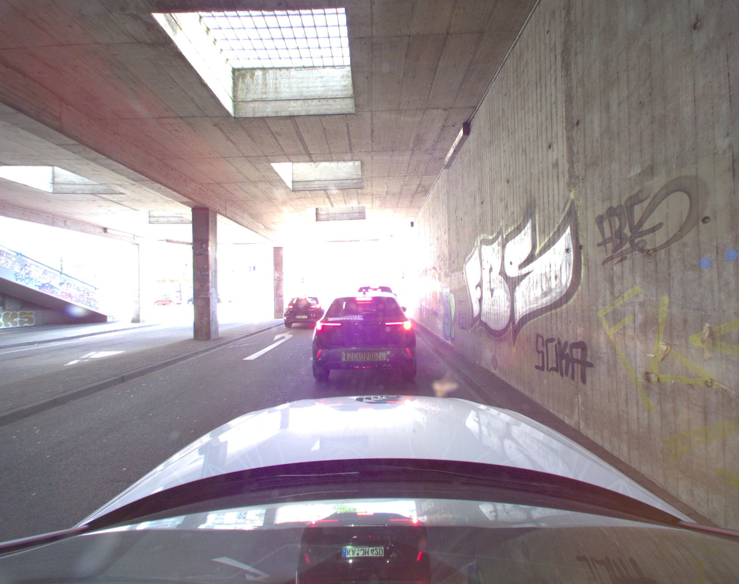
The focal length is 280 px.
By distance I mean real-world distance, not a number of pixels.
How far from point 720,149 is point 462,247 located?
15.1ft

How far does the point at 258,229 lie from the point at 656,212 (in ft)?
42.0

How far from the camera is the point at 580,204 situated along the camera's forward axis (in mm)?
2710

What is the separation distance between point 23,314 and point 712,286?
22317 millimetres

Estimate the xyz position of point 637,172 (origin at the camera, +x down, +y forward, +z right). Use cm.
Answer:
(-91, 215, 204)

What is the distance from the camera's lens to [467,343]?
19.9 feet

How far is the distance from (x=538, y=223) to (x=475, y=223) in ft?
6.94

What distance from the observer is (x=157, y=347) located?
24.2 feet

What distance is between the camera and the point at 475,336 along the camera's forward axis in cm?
556

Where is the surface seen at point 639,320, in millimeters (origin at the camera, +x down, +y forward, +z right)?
(232, 2143, 2049)

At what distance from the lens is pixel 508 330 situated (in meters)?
4.23

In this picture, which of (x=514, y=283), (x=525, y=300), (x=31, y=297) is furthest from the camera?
(x=31, y=297)

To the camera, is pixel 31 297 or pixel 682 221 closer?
pixel 682 221

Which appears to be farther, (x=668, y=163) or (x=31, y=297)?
(x=31, y=297)

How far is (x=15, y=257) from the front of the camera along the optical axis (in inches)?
456

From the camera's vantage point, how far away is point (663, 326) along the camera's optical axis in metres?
1.95

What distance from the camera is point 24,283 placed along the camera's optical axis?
11.9m

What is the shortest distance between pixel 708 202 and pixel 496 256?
9.48 feet

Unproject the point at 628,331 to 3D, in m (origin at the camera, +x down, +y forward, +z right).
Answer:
(0.33, 2.24, 2.05)

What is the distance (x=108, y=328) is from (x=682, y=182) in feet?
63.3

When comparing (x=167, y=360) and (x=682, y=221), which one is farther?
(x=167, y=360)

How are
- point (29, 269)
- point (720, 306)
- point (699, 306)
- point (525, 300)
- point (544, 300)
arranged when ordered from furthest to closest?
point (29, 269) → point (525, 300) → point (544, 300) → point (699, 306) → point (720, 306)

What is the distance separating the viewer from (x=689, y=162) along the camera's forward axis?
5.85 feet
